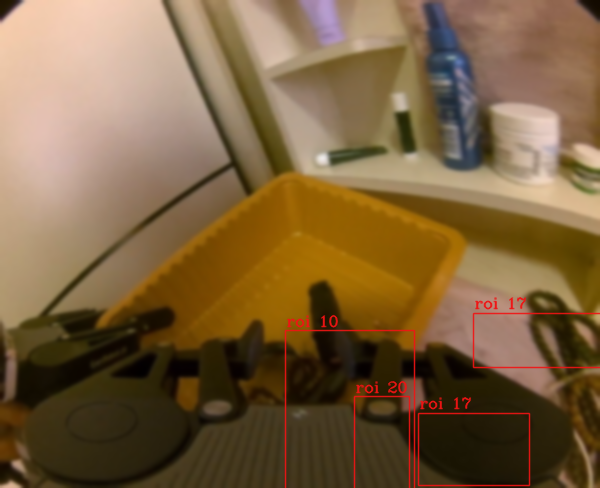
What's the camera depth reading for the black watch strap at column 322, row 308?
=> roughly 22cm
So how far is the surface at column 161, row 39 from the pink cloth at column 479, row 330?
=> roughly 60cm
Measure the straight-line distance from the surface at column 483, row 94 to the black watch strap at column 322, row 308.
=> roughly 25cm
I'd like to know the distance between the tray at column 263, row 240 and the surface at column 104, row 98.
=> roughly 35cm
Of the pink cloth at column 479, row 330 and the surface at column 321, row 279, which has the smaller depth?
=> the pink cloth at column 479, row 330
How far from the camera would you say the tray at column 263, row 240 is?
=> roughly 32cm
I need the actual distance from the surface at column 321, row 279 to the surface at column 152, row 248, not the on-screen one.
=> roughly 31cm
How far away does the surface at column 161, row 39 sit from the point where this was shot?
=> roughly 33cm
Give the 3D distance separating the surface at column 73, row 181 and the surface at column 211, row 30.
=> roughly 32cm
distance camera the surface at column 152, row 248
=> roughly 44cm
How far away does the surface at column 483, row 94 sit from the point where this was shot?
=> roughly 18cm
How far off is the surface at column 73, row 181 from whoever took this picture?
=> roughly 32cm
